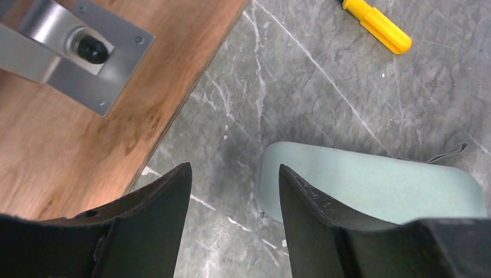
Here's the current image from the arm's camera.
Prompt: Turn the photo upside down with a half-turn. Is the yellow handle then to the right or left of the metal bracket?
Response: left

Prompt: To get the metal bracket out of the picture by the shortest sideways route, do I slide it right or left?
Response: left

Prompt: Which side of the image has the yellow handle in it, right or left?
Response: right

